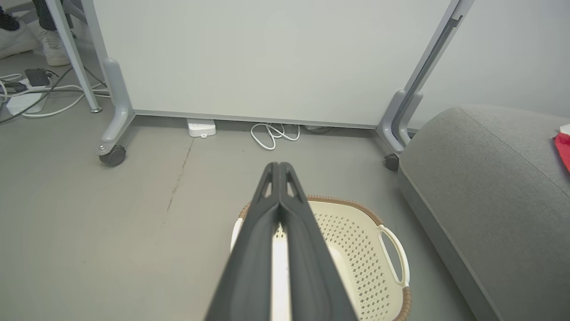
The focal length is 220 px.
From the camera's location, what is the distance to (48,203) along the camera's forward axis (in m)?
0.506

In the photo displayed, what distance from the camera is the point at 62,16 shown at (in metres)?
0.602

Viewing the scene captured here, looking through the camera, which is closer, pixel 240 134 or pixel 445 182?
pixel 445 182

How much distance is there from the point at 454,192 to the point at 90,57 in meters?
1.643

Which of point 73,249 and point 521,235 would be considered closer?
point 521,235

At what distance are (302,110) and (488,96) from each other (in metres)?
0.785

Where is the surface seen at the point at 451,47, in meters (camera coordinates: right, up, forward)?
(0.559, 0.361, 0.714)

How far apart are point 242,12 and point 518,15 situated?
2.876 feet

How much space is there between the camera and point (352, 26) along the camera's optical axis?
632mm

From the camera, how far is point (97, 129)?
72.3cm

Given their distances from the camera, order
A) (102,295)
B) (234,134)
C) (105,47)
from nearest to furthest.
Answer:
(102,295)
(105,47)
(234,134)

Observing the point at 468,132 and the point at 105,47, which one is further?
the point at 105,47

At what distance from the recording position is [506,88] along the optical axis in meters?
0.851

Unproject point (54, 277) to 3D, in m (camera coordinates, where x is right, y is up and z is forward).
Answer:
(-0.461, -0.246, 0.400)

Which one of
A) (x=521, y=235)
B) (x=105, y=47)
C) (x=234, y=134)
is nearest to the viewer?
(x=521, y=235)

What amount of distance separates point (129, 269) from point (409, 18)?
97.3 cm

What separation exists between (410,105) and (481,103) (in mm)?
336

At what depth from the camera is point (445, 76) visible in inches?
31.08

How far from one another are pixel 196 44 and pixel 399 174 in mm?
715

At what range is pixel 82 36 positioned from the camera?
1.255 metres

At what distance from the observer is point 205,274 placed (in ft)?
1.509

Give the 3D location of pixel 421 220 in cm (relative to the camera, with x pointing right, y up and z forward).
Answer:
(37.3, -18.4, 59.3)

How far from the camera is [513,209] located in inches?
14.49
